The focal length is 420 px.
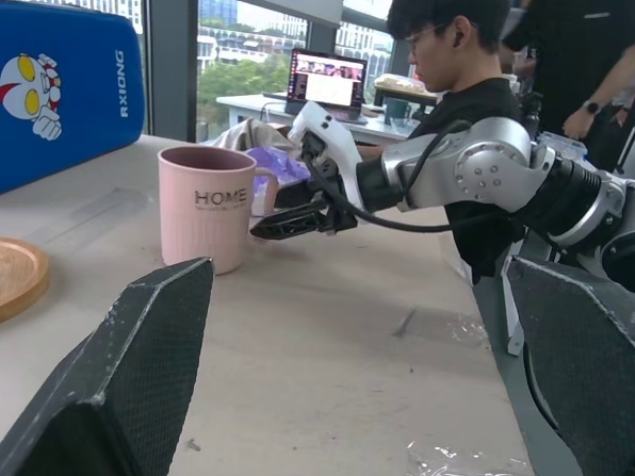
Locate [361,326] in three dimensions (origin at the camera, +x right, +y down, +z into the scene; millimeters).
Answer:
(34, 67, 313)

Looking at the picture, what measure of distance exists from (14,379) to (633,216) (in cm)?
40.9

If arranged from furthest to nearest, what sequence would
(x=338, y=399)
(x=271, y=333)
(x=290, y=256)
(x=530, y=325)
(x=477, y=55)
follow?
(x=477, y=55)
(x=290, y=256)
(x=271, y=333)
(x=338, y=399)
(x=530, y=325)

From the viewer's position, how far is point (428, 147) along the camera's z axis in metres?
0.322

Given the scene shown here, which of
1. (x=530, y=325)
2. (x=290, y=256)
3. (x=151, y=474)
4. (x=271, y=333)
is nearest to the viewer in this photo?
(x=151, y=474)

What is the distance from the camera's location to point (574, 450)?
7.5 centimetres

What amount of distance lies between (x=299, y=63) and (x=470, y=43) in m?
0.653

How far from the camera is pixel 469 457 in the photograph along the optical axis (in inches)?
8.72

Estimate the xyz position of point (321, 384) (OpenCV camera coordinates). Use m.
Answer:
(0.003, 0.090, 0.254)

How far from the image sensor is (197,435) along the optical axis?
211 mm

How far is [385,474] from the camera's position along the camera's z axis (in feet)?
0.676

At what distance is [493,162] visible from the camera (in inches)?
11.71

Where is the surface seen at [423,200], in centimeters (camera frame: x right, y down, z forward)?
(8.6, -3.0, 33.8)

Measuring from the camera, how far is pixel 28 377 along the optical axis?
228mm

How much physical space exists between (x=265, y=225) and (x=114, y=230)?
0.150m

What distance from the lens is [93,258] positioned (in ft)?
1.146

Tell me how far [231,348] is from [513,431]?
17.9 centimetres

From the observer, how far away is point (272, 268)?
372 millimetres

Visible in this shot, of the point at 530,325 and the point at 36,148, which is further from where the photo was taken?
the point at 36,148

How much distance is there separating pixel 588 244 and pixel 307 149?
227 millimetres

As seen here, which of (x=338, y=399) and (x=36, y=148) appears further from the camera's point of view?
(x=36, y=148)
